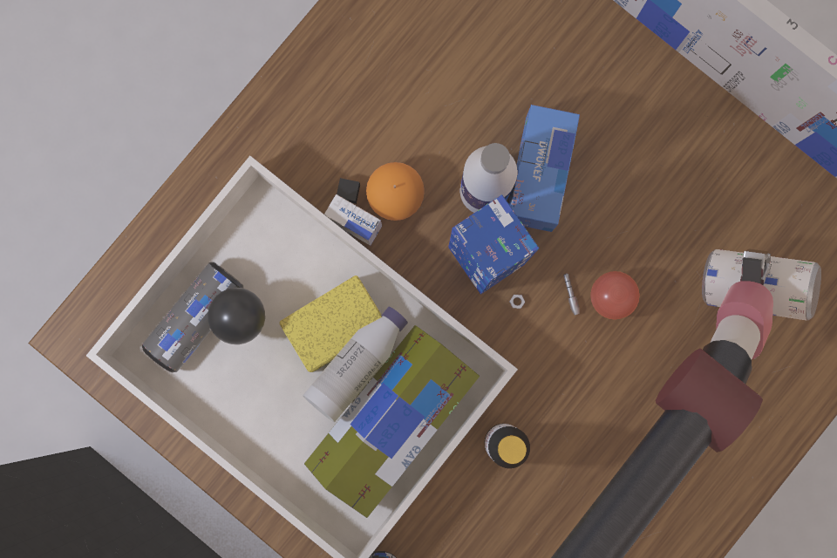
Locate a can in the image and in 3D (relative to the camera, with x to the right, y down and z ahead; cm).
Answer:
(187, 319), at (-27.1, 4.8, 144.3)

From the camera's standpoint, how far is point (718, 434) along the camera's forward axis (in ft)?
3.940

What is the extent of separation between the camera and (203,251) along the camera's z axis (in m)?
1.503

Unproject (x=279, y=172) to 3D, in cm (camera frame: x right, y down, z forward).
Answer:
(-17.1, -13.2, 151.4)

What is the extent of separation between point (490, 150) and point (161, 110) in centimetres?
128.3

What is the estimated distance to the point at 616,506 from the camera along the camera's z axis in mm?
1185

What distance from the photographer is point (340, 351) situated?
1422mm

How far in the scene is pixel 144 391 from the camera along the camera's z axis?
143.6 cm

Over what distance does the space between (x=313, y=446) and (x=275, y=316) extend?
16.4 cm

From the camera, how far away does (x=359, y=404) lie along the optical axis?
1438 mm

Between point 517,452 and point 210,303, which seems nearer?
point 517,452

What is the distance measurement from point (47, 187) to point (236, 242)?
103.4 centimetres

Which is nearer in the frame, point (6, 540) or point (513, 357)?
point (513, 357)

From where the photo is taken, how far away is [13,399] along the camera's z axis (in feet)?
7.759

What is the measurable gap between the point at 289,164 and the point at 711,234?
52.6 centimetres

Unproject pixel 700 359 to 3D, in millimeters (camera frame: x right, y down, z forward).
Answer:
(277, 79, 1206)

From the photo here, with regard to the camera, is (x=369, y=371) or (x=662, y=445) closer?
(x=662, y=445)

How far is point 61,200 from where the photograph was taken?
2.396m

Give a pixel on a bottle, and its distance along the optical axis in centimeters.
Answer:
(487,176), 131.8 centimeters
